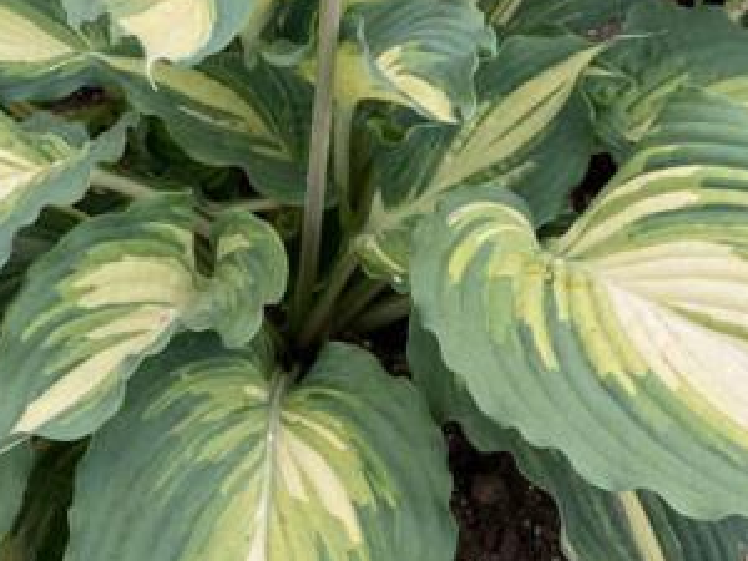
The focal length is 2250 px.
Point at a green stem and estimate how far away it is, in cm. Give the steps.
Pixel: (342, 150)
Endpoints: (342, 103), (345, 210)
Apparent size = √((345 − 342)² + (210 − 103)²) = 107 px
Actual size ≈ 5.6 cm
Depth = focal length × actual size / apparent size = 2250 × 5.6 / 107 = 117.8 cm
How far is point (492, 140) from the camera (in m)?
1.15
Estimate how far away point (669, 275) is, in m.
1.01
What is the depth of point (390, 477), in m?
1.05
